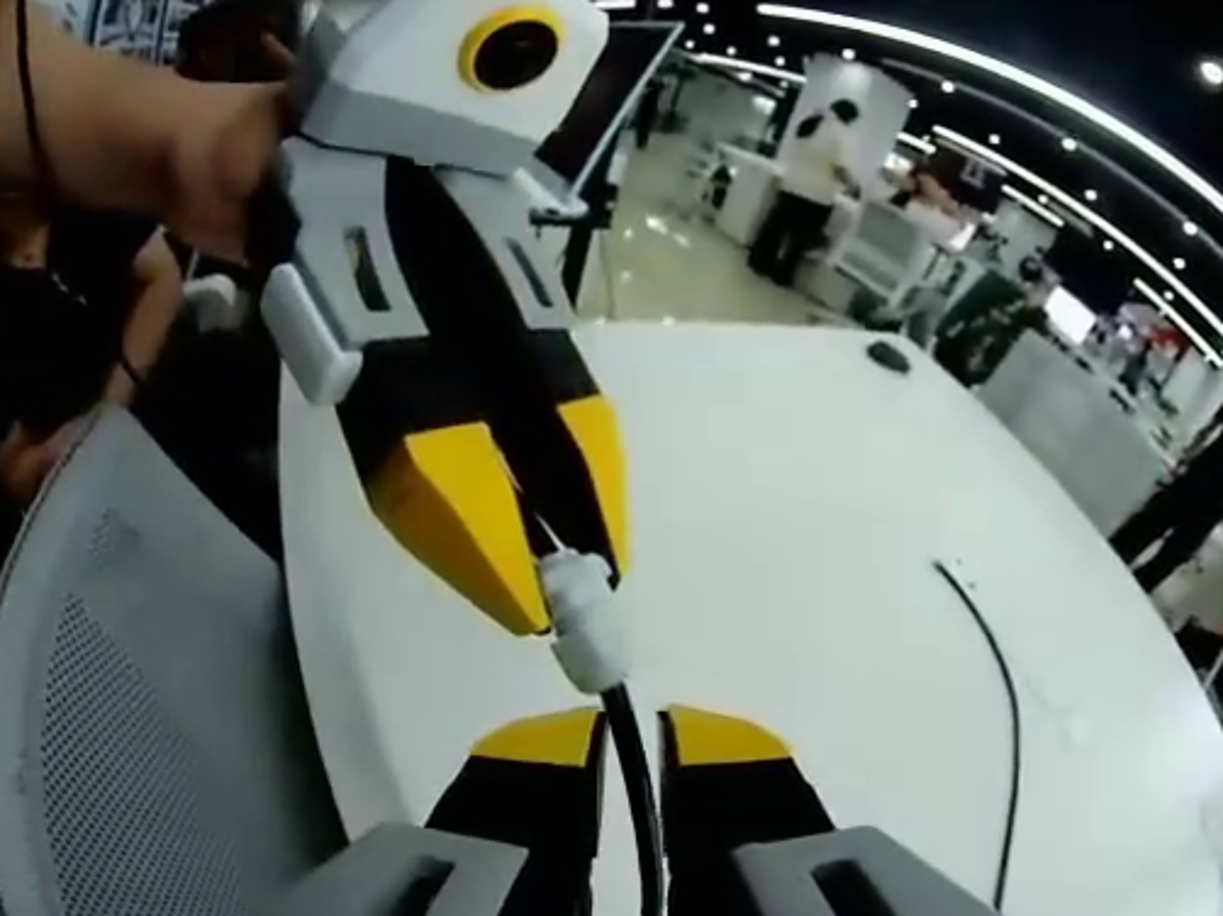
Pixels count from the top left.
[request] Teleop here, how wide is the gland so I can set the jaws? Give it in mm.
[reply] 15 mm.
